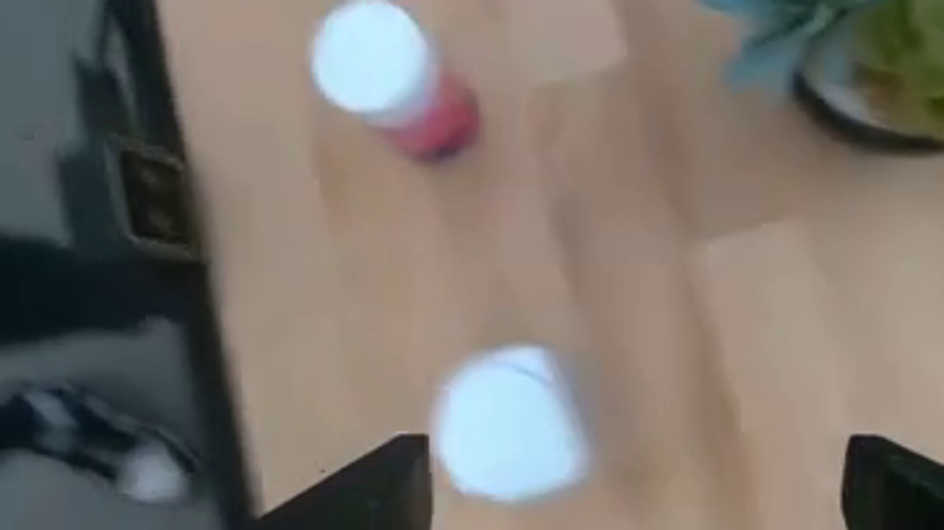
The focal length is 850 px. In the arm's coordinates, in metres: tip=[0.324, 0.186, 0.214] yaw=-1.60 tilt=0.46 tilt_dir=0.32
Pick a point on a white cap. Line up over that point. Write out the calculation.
White cap: at (375, 68)
Spot straight below the gripper: (693, 409)
Error right in the picture ≈ -0.100 m
Error up in the picture ≈ 0.113 m
Picture right, in the arm's axes = (cos(yaw), sin(yaw)) = (cos(-1.60), sin(-1.60)) = (-0.029, -1.000)
Picture up, in the arm's axes = (-sin(yaw), cos(yaw)) = (1.000, -0.029)
Move = error right × picture right + error up × picture up = -0.100 × (-0.029, -1.000) + 0.113 × (1.000, -0.029) = (0.116, 0.097) m
New position = tip + move = (0.324, 0.186) + (0.116, 0.097) = (0.440, 0.283) m
Distance to move = √(0.116² + 0.097²) = 0.151 m
Already lined up (within 0.02 m)? 0.151 ≥ 0.02, so no
